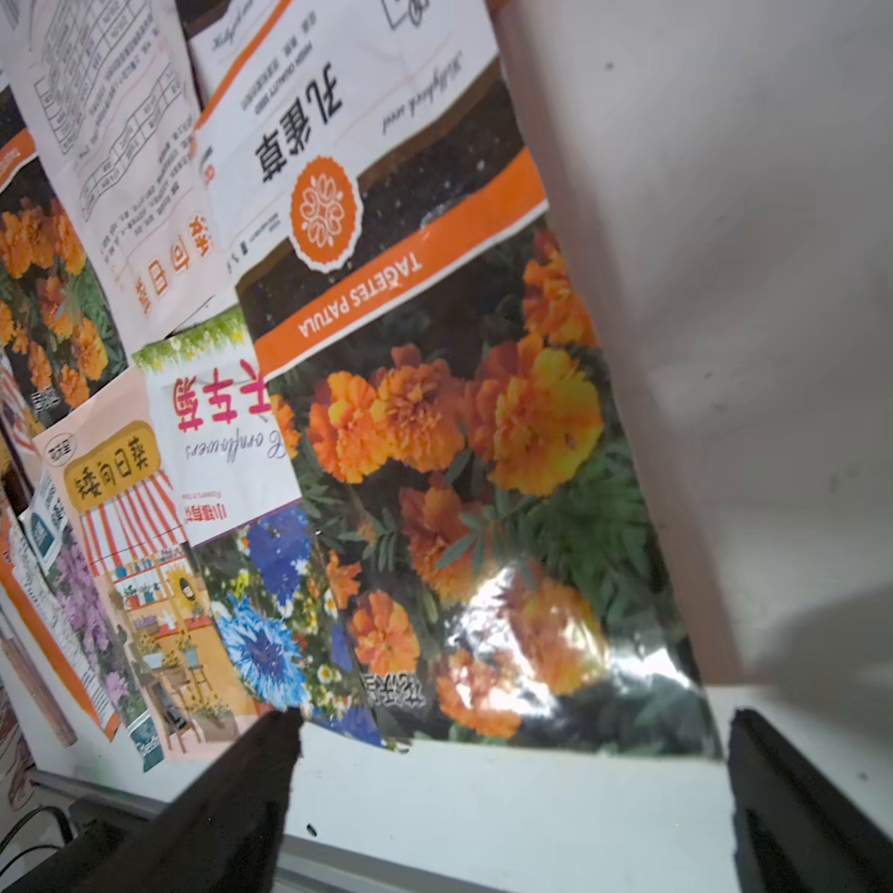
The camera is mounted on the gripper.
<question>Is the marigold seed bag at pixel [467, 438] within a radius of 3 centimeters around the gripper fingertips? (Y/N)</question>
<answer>N</answer>
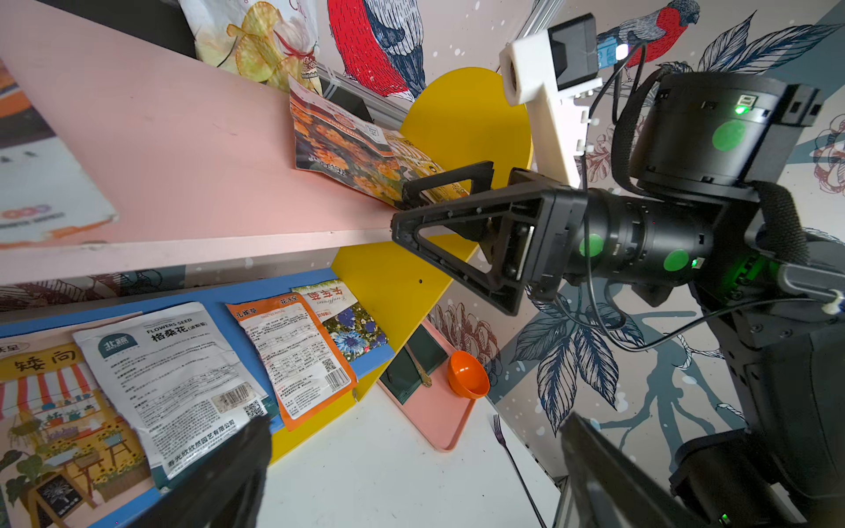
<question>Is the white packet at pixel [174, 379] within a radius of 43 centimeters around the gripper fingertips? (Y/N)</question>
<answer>Y</answer>
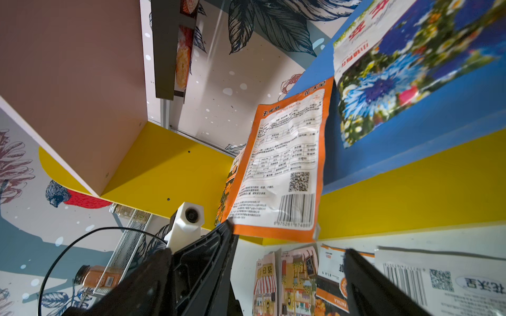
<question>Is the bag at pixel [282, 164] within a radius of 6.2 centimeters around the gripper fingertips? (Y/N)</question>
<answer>N</answer>
